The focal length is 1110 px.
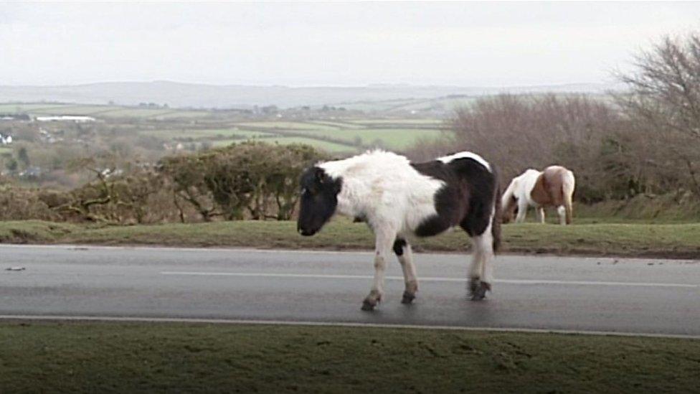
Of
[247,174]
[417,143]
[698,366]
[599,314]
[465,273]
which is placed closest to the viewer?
[698,366]

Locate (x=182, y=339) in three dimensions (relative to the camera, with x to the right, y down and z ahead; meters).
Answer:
(-1.19, 1.01, 7.86)

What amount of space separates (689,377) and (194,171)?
1504 cm

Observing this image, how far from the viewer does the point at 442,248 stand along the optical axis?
14.9 metres

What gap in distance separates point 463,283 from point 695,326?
2.85 meters

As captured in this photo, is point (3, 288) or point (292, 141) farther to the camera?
point (292, 141)

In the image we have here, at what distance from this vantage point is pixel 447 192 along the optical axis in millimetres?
10461

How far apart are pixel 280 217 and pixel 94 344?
13.8 metres

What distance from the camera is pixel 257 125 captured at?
3039cm

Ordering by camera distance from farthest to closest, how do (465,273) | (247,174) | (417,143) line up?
(417,143), (247,174), (465,273)

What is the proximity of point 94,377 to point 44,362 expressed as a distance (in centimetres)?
48

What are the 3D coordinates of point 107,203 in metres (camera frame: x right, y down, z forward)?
(-4.56, 0.12, 20.84)

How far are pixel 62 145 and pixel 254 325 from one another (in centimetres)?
1911

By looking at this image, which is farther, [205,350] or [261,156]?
[261,156]

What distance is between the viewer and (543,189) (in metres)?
24.9

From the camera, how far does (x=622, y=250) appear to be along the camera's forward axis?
14484 mm

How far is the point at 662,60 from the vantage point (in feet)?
109

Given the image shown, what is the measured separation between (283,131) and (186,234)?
11573mm

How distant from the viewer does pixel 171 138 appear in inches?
1077

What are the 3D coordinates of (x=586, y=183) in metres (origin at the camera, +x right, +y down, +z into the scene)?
(7.64, -0.44, 35.91)

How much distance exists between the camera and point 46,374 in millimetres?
6840

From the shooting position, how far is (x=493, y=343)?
7.78 meters

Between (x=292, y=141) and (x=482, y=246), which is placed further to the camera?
(x=292, y=141)
